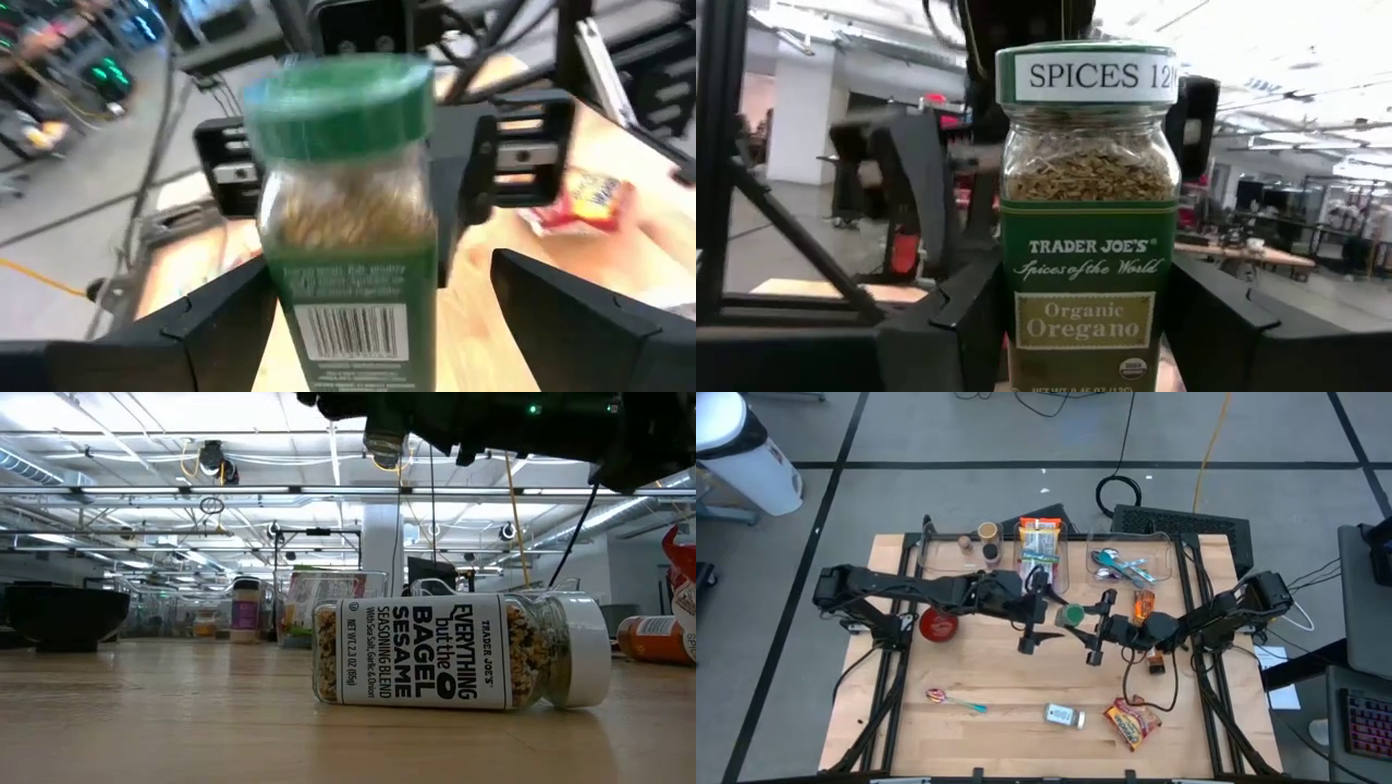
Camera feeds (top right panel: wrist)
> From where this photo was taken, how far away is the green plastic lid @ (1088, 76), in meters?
0.073 meters
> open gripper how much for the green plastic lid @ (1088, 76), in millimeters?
12 millimeters
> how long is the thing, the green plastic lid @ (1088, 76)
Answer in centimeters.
4.1 centimeters
